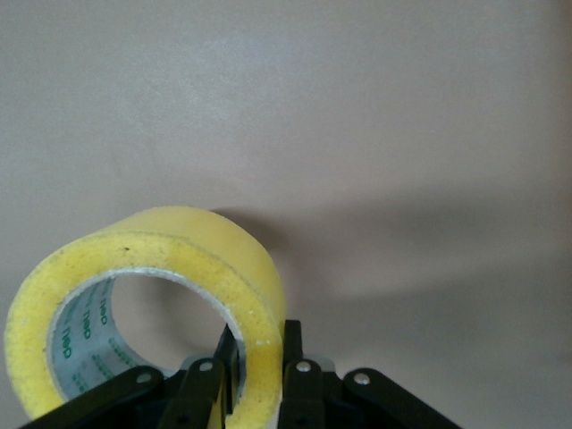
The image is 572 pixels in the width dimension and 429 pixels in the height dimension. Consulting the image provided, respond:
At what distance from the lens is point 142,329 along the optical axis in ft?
0.762

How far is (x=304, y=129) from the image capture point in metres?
0.204

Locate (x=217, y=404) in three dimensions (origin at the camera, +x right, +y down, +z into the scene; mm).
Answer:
(-21, 56, 102)

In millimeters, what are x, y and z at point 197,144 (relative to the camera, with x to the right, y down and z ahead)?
(-55, -44, 212)

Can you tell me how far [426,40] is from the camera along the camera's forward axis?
0.189 metres

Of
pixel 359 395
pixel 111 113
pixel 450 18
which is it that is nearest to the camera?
pixel 359 395

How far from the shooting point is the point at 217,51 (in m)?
0.202

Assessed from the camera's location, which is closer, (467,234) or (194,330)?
(467,234)

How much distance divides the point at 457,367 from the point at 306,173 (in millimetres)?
158

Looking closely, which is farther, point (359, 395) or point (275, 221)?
point (275, 221)

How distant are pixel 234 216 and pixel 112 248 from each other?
0.104m

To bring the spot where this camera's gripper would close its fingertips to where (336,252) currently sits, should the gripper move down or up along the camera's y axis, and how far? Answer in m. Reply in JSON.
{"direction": "up", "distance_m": 0.037}

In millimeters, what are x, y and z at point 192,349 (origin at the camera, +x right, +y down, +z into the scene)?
(-64, 90, 232)

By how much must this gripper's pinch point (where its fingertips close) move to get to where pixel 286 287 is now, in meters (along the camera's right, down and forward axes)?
(0.010, -0.014, 0.057)

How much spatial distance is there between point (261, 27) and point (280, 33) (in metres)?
0.011

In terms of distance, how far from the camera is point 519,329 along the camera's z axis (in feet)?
0.696

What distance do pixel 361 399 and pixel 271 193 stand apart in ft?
0.440

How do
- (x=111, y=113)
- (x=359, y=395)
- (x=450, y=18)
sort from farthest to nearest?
1. (x=111, y=113)
2. (x=450, y=18)
3. (x=359, y=395)

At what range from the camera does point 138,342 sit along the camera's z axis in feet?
0.769

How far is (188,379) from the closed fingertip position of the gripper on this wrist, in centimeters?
5.7

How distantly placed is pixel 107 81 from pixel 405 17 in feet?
0.587

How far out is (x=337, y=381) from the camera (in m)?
0.117

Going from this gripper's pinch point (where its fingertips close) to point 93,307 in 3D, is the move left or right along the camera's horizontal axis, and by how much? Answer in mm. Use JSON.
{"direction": "left", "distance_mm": 77}

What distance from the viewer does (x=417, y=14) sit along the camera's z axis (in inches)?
7.39

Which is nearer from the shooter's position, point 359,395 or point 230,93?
point 359,395

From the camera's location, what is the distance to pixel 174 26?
202mm

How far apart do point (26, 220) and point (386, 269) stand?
0.240 meters
